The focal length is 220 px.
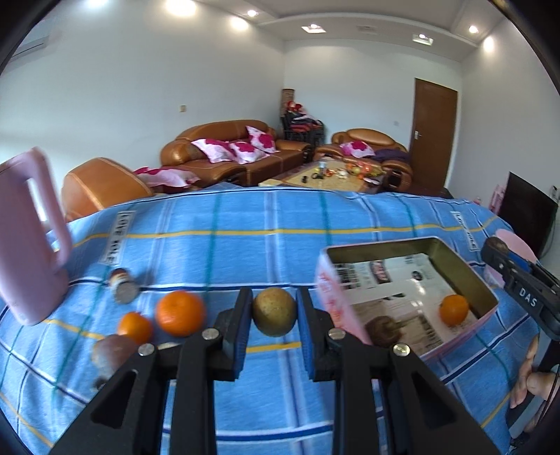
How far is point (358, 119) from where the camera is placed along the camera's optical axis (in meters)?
3.32

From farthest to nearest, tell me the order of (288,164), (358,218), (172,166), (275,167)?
(288,164), (275,167), (172,166), (358,218)

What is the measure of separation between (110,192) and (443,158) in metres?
4.60

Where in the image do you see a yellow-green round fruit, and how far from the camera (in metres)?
[274, 315], 0.101 metres

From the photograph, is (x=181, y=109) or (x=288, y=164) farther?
(x=288, y=164)

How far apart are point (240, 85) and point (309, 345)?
3590mm

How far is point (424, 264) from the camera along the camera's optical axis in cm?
26.3

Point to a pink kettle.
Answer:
(25,245)

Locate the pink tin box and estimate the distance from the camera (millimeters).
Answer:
[333, 291], 189 millimeters

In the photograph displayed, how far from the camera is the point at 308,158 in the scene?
321.9 cm

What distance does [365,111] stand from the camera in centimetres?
318.4

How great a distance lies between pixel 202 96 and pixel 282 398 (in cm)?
302.2

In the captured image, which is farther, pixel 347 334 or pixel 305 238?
pixel 305 238

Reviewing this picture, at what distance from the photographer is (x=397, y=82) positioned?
2.60 m

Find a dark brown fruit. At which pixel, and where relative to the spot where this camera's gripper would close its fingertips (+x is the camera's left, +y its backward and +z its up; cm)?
(383, 331), offset (-9.6, -2.7, -4.5)

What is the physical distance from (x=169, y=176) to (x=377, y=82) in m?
3.89

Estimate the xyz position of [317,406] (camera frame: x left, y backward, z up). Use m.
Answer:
(-0.033, -0.121, -0.124)

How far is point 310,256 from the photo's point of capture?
26.9 centimetres

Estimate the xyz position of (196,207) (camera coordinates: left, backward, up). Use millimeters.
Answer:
(113, -296, 48)

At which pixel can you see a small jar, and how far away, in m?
(123, 291), 0.193 m

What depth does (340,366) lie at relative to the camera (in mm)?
60

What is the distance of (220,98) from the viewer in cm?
246.3
